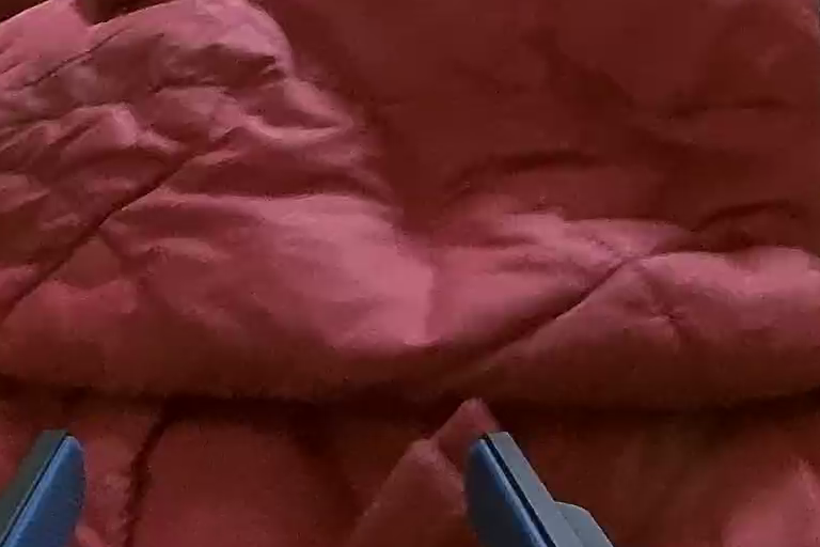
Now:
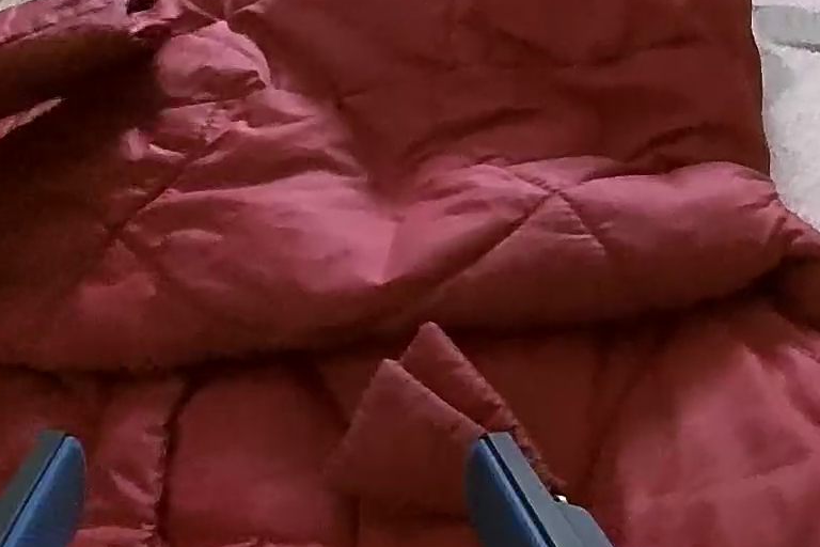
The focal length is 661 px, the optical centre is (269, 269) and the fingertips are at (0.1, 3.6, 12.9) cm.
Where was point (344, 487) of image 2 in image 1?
out of view
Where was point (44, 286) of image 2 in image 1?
[6, 277]
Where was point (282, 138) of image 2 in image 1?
[303, 145]
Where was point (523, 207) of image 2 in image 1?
[592, 275]
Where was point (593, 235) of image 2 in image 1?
[666, 319]
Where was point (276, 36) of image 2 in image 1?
[302, 20]
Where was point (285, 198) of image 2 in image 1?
[303, 220]
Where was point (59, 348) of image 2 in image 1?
[18, 352]
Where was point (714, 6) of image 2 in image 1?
[803, 72]
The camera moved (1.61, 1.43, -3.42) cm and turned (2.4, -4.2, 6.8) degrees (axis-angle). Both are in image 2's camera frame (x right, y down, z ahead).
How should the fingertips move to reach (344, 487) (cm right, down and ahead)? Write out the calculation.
In image 1: out of view, so can't triangulate
Depth ≈ 16.3 cm
Right of the camera ≈ 1.9 cm
Down from the camera ≈ 5.6 cm
Offset = (right, down, depth) - fingertips = (1.9, 5.6, 16.3) - (0.1, 3.6, 12.9) = (1.8, 2.0, 3.4) cm
Would closing now pinch that exact spot? no
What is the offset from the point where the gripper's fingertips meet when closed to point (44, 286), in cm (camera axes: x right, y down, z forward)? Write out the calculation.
In image 1: (6, 277)
Lens distortion: small
Without the rotation = (6, 277) rotated by (-2.4, 4.2, -6.8) degrees = (64, 332)
Disparity in y = 332 - 286 = 46 px
Pixels from centre = 332 - 269 = 63 px
Depth = (focal length · move down - pixels from centre · move ahead) / disparity = (661 · 1.43 - 63 · (-3.42)) / 46 = (945.23 - (-215.46)) / 46 = 1160.69 / 46 = 25.2 cm
Right of the camera ≈ -8.9 cm
Down from the camera ≈ 0.7 cm
Offset = (right, down, depth) - fingertips = (-8.9, 0.7, 25.2) - (0.1, 3.6, 12.9) = (-9.0, -2.9, 12.3) cm
Would closing now pinch that exact spot? no
